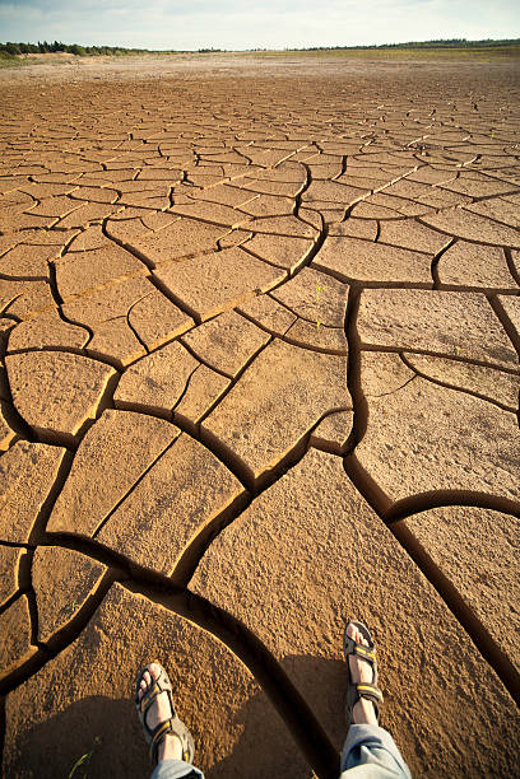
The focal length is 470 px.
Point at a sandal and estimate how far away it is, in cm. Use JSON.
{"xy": [361, 686], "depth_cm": 115.4}
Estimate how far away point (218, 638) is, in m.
1.293
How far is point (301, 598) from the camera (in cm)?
134.5
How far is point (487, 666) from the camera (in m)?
1.221
